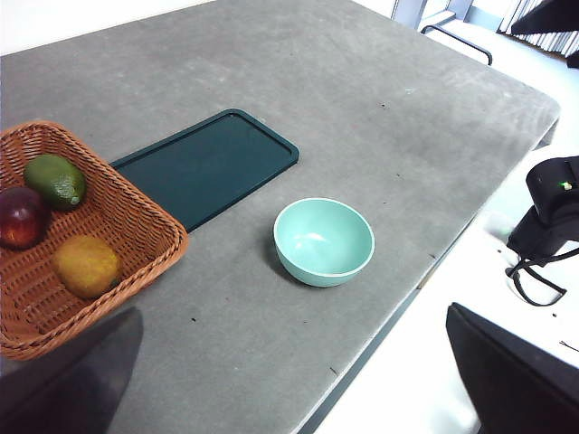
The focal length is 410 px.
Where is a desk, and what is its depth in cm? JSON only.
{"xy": [362, 99], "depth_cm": 79.8}
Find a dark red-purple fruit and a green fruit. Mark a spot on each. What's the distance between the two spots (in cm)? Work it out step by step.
Dark red-purple fruit: pixel (21, 218), depth ≈ 43.2 cm
Green fruit: pixel (55, 179), depth ≈ 47.1 cm
Difference in the image plane ≈ 4.6 cm
Depth difference = 47.1 − 43.2 = 3.9 cm
Straight-line distance = √(difference in the image plane² + depth difference²) = √(4.6² + 3.9²) = 6.0 cm
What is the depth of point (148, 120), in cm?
66.0
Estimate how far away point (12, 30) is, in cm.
71.0
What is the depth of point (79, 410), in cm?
9.3
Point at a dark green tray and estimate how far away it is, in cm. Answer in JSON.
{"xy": [207, 165], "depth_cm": 60.7}
